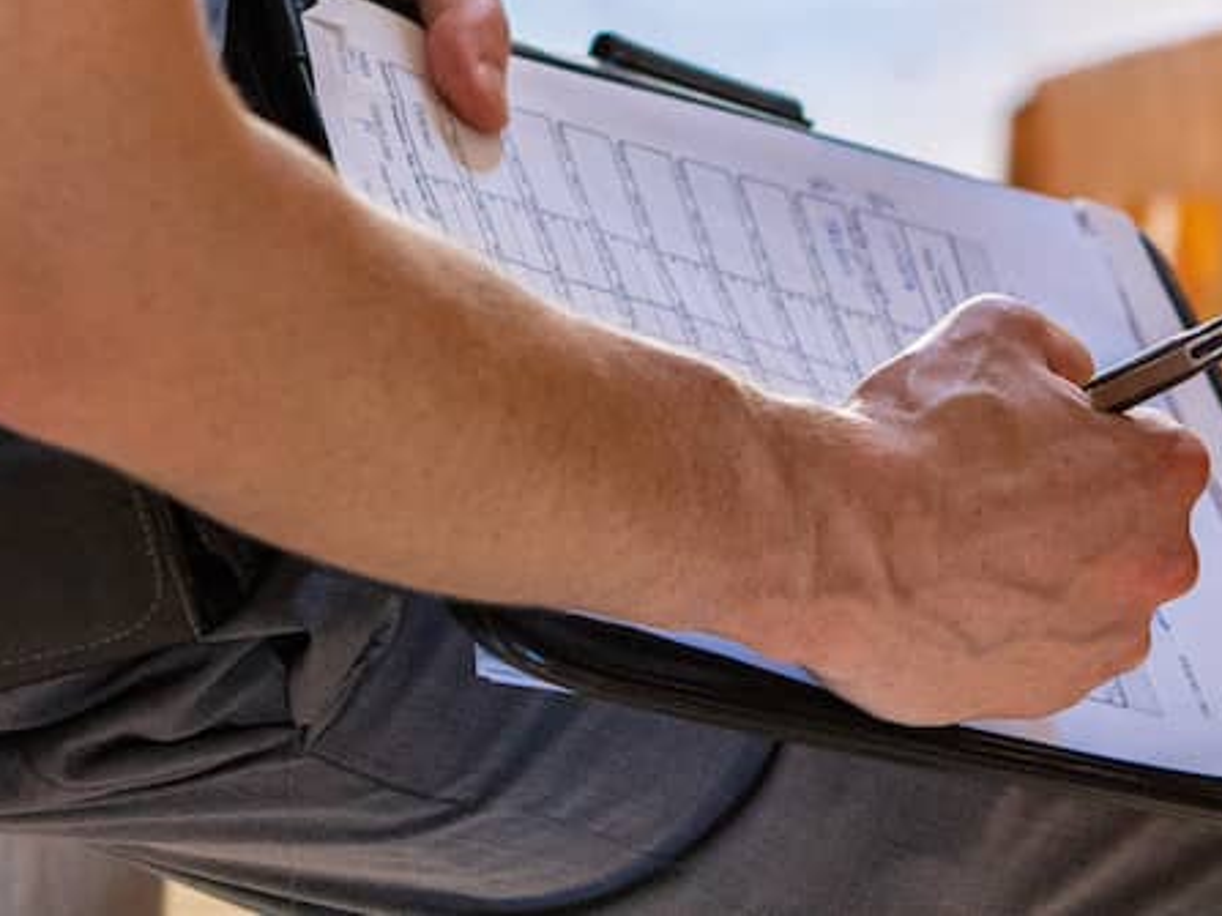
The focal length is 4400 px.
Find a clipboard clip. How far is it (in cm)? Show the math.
Location: (695, 80)
Opposite edges: (586, 45), (816, 124)
Span in pixels = √((816 - 586)² + (124 - 45)²) = 243 px
True span ≈ 6.5 cm
Depth = focal length · true span / span in pixels = 4400 · 6.5 / 243 = 117.7 cm
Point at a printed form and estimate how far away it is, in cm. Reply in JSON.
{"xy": [818, 315], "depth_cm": 108.4}
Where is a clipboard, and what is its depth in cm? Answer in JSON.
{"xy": [766, 693], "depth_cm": 96.6}
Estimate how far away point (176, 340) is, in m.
0.845
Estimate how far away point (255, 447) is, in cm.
86.5
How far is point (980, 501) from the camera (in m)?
0.981
